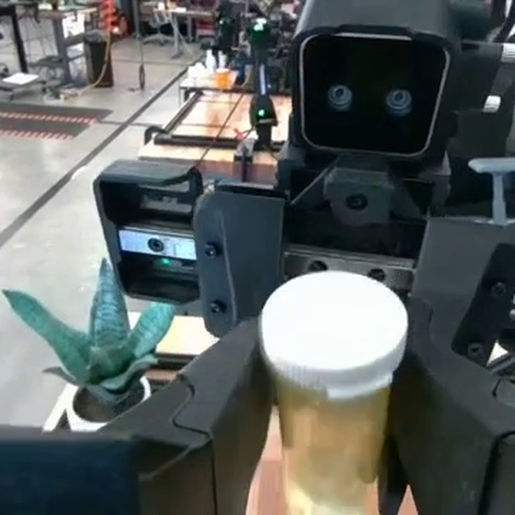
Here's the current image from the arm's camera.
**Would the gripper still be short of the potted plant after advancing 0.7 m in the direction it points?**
No

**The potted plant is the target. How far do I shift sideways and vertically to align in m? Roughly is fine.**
Left 0.20 m; down 0.20 m

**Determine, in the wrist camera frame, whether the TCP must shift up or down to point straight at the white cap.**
Up

